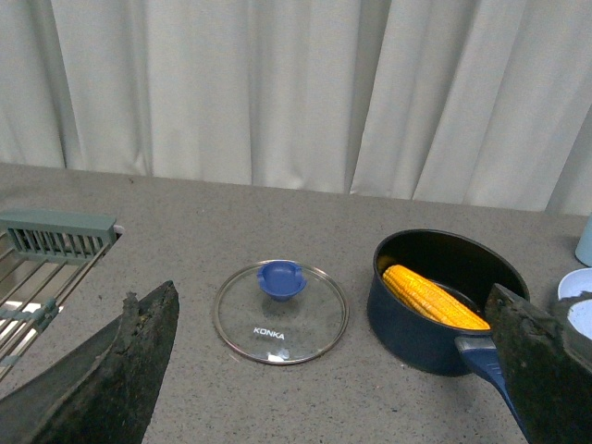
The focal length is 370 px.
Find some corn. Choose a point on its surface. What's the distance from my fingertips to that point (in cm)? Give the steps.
Where the fingertips would meet: pixel (332, 295), depth ≈ 10.2 cm
Corn: pixel (413, 290), depth ≈ 42.4 cm
Ahead = object depth − fingertip depth = 42.4 − 10.2 = 32.2 cm
Right of the fingertips ≈ 12.6 cm
Down from the fingertips ≈ 5.4 cm
Distance = √(ahead² + right² + down²) = √(32.2² + 12.6² + 5.4²) = 35.0 cm
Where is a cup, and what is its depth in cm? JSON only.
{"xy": [585, 245], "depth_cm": 58.7}
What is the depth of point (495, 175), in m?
0.692
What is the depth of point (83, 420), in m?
0.062
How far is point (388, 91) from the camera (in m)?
0.607
